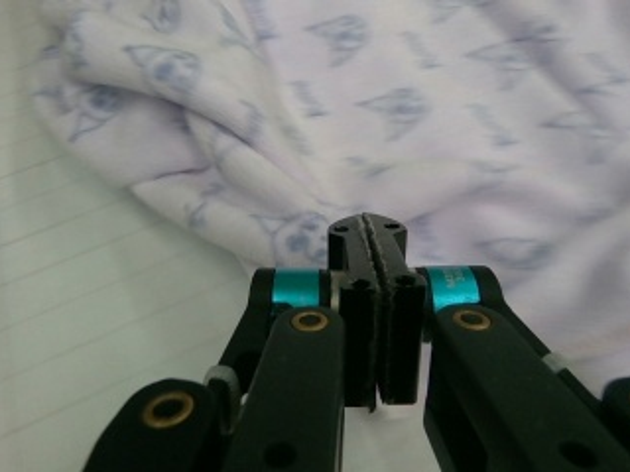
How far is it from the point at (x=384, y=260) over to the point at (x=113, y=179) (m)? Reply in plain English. Straight-line distance, the point at (x=384, y=260) to the point at (x=113, y=179): 0.139 meters.
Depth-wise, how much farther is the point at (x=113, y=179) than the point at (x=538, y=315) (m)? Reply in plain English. The difference in camera distance, the point at (x=113, y=179) minus the point at (x=538, y=315), is 0.029 meters.
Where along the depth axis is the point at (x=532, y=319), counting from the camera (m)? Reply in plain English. The distance from the camera to the point at (x=532, y=319) is 0.151 meters.
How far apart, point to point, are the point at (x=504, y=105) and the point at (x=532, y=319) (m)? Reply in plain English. From the point at (x=504, y=105) to the point at (x=532, y=319) it is 0.107 meters.
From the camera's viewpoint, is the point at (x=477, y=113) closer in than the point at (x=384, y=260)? No.
